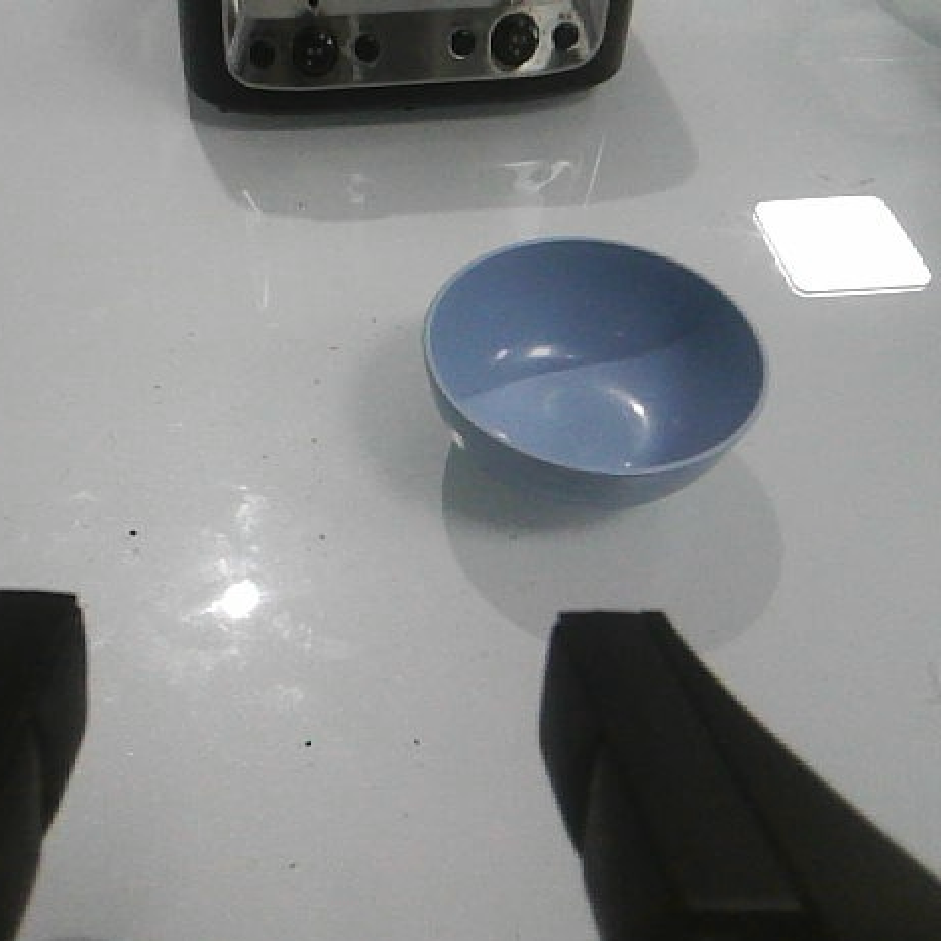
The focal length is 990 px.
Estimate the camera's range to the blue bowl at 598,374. 45.2 cm
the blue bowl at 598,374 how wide 13.1 cm
